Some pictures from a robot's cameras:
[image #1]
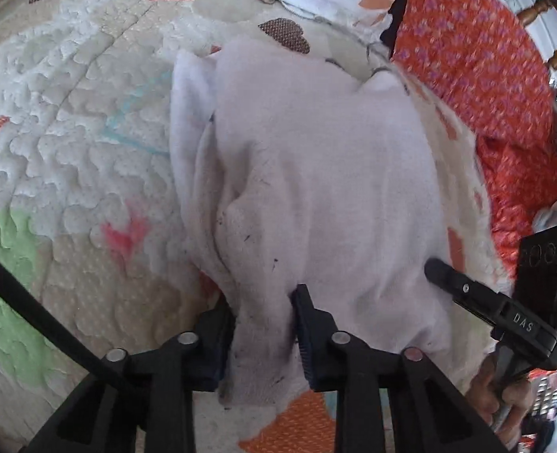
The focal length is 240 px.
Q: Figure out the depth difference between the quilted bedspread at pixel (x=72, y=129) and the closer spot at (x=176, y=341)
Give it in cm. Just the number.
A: 3.5
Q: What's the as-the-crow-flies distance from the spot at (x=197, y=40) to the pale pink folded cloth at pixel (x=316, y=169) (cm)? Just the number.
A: 18.3
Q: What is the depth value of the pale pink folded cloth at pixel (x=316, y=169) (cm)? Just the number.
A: 13.4
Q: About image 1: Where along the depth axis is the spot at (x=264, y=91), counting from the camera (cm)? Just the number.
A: 14.3
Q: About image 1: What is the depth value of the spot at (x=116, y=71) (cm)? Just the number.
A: 13.2
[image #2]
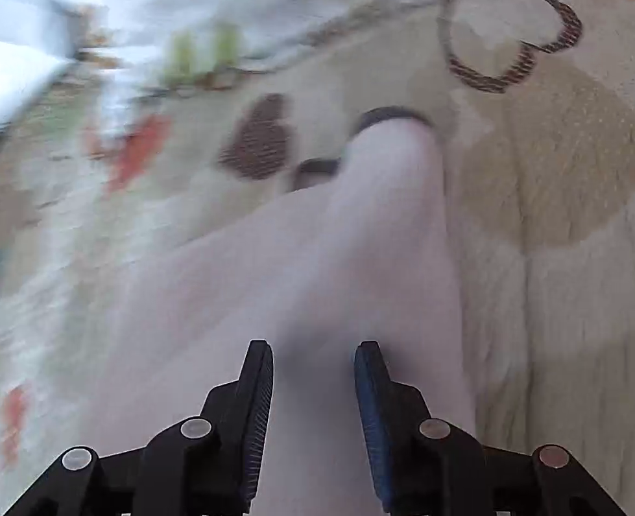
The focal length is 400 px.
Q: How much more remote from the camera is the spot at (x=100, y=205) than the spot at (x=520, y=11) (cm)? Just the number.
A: 15.4
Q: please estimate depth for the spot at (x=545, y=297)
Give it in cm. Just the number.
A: 14.5
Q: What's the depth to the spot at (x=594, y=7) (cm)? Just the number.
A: 17.7
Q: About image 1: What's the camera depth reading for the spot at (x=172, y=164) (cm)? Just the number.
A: 13.2
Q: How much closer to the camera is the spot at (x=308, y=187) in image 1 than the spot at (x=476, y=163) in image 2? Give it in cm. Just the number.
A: 5.7
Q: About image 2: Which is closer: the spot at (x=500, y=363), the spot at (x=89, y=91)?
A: spot at (x=500, y=363)
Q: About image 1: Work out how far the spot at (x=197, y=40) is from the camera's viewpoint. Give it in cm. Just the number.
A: 17.5
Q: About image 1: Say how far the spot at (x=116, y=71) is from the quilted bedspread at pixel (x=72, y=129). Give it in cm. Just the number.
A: 6.5
